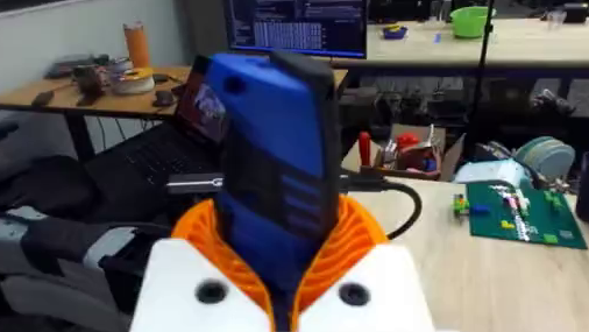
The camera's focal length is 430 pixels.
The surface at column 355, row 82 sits 3.22m from the camera.
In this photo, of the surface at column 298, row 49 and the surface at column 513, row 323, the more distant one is the surface at column 298, row 49.
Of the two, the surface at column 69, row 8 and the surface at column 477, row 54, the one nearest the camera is the surface at column 477, row 54.
